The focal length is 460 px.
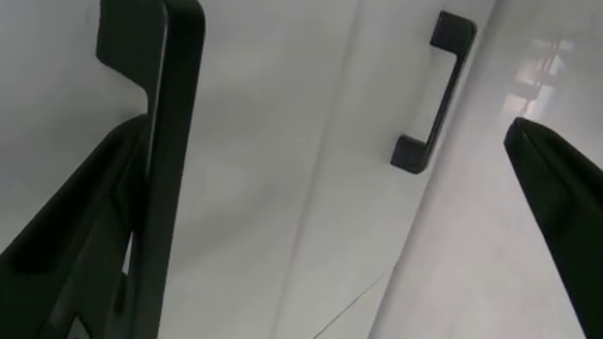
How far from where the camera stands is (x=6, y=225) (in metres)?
0.122

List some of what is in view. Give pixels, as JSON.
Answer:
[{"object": "black drawer handle", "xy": [155, 173]}]

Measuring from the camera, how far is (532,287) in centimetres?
48.4

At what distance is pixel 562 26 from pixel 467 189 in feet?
0.598

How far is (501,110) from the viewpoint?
1.535 ft

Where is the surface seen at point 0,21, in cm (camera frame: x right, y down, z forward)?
(-6.1, -3.0, 9.4)

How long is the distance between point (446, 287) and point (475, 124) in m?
0.193

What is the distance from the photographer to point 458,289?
20.89 inches

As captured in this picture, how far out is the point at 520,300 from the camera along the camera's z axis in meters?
0.494

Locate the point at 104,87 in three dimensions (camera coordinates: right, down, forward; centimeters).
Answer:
(-5.4, -2.3, 13.0)

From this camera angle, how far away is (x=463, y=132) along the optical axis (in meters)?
0.488

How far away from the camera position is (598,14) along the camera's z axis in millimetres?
408

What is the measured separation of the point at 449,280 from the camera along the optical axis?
0.535 meters

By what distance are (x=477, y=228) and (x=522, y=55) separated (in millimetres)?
185

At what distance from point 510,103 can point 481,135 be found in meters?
0.043
